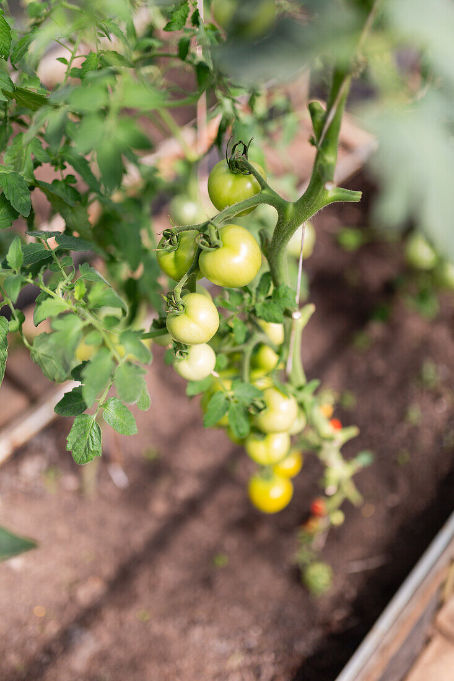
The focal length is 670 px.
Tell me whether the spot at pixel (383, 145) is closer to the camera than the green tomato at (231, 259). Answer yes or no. Yes.
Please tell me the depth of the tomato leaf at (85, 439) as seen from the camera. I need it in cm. Close to 58.6 centimeters.
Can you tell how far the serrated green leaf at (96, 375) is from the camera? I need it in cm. Roughly 56.4 centimeters from the viewpoint.
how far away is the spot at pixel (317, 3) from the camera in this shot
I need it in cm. Maybe 34.3 centimeters.
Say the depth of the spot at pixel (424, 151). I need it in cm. 33.6 centimeters.
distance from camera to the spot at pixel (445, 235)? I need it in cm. About 34.4 centimeters.
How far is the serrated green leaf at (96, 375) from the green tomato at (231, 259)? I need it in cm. Roughly 15.0 centimeters.
